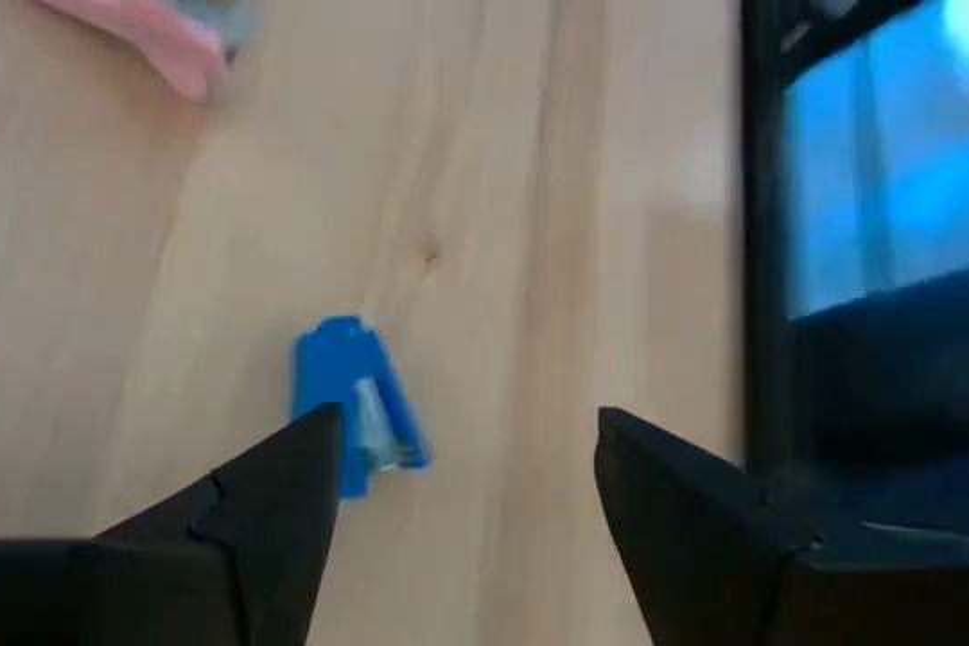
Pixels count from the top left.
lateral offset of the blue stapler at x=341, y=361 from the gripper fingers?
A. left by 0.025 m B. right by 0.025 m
A.
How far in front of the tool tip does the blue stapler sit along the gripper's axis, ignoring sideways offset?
0.019 m
